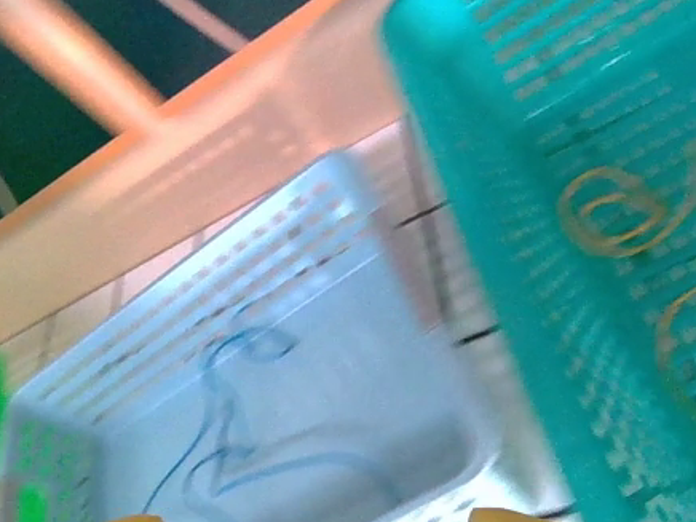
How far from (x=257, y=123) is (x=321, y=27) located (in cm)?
8.6

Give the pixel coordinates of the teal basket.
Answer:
(474, 115)

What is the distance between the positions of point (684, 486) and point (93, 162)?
1.415 ft

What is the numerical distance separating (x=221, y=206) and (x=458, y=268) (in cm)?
23.3

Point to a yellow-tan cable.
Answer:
(620, 211)

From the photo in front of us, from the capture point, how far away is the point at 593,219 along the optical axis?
1.106 ft

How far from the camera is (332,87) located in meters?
0.450

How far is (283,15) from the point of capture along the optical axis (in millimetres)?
407

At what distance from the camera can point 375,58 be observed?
17.15 inches

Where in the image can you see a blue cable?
(211, 385)

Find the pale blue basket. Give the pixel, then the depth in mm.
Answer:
[396,514], 224 mm

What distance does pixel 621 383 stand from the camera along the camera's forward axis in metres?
0.254

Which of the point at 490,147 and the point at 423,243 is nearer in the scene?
the point at 490,147

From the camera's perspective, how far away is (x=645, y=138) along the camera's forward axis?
35.1cm

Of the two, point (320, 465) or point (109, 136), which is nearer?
point (320, 465)

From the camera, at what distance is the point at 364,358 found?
1.212 feet

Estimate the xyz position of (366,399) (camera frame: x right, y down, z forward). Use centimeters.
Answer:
(1.0, 7.8, 35.3)

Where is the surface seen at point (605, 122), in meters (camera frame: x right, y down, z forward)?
(0.143, -0.077, 0.370)

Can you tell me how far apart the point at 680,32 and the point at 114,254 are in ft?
1.478

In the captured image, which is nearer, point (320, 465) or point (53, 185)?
point (320, 465)

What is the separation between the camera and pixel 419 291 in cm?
27.2
